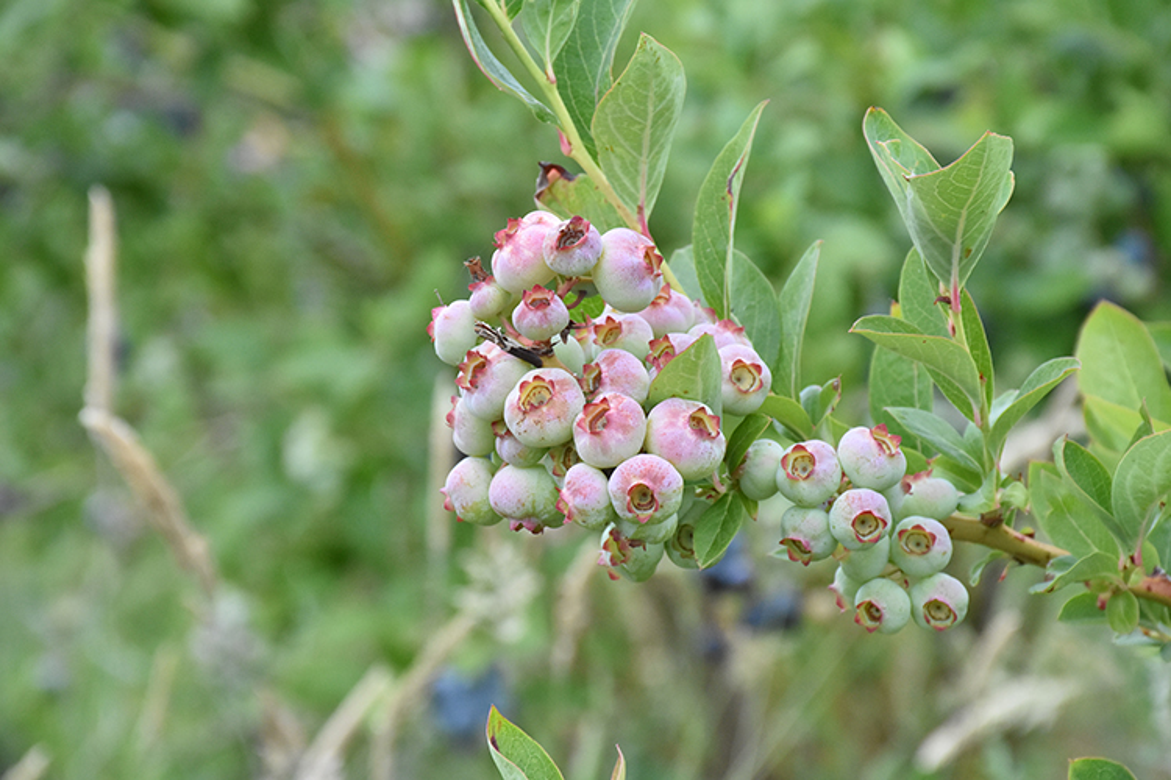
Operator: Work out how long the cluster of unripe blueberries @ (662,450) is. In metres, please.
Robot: 0.089
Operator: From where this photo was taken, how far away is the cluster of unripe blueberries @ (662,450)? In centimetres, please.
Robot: 19.5
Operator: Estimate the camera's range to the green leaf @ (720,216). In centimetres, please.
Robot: 22.2
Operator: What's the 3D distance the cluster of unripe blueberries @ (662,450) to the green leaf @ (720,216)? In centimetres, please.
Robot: 4.7
